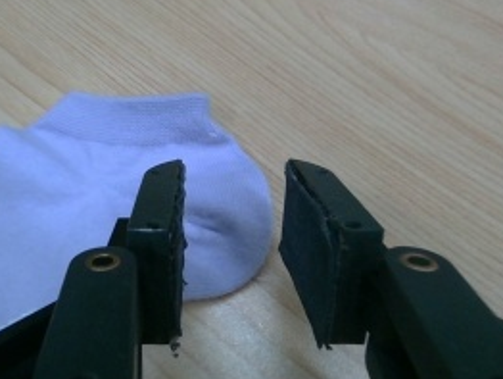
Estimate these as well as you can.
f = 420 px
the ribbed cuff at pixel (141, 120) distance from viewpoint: 0.153 m.
